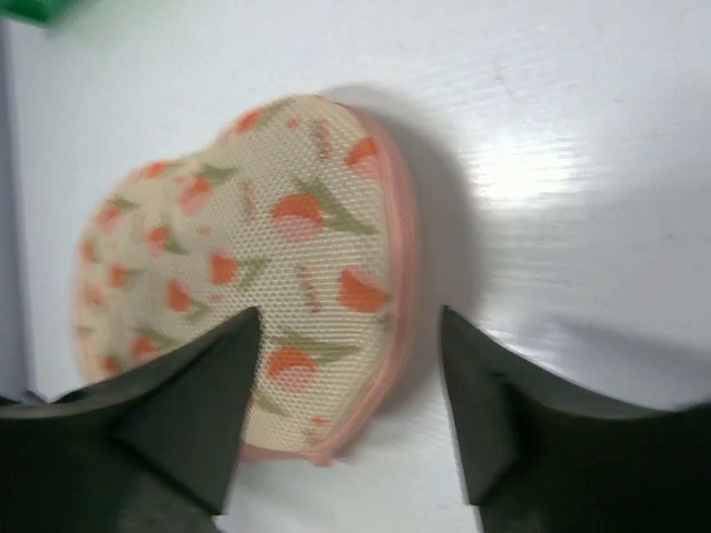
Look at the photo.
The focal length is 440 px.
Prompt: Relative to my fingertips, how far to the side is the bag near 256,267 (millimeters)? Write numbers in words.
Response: Left forty-four millimetres

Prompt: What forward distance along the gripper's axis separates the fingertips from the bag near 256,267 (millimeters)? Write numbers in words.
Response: Forty-three millimetres

